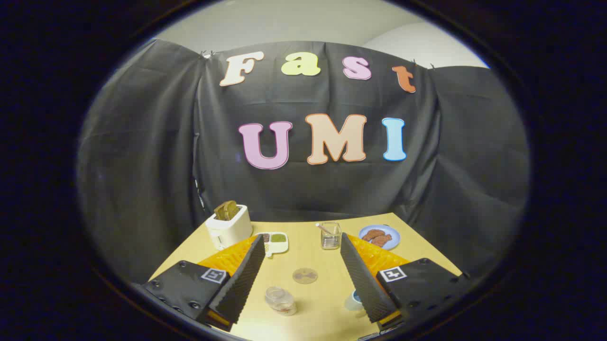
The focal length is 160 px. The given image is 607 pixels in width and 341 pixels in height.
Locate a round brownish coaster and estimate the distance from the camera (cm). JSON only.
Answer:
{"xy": [305, 275], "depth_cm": 40.8}

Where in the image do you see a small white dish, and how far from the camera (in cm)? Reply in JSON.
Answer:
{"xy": [276, 241], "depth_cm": 58.5}

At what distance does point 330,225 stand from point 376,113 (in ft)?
2.384

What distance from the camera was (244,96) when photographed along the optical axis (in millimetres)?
714

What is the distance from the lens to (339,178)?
849mm

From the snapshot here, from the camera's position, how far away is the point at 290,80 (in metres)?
0.695

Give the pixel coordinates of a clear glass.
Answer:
(330,236)

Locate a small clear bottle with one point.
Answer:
[281, 300]

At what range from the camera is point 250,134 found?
777mm

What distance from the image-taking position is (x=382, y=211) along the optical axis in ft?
2.889

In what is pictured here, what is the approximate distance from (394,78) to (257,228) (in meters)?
1.304

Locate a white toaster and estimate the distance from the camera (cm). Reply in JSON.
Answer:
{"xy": [229, 226], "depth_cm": 46.9}

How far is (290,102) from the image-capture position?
731 mm

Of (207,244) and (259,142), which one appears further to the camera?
(259,142)

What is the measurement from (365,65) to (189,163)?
1296 millimetres

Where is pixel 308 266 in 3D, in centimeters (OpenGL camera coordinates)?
(0.5, -36.1, -45.9)

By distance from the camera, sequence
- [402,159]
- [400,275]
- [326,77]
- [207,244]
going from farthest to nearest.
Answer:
[402,159], [326,77], [207,244], [400,275]

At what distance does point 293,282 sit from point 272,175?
624 mm

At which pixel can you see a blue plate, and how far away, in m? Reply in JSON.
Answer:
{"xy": [393, 236], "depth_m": 0.558}

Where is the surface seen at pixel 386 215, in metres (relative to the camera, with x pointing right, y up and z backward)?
(0.451, -0.255, -0.779)

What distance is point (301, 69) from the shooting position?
2.192 feet

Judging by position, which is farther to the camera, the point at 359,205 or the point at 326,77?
the point at 359,205

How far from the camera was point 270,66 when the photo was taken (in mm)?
663
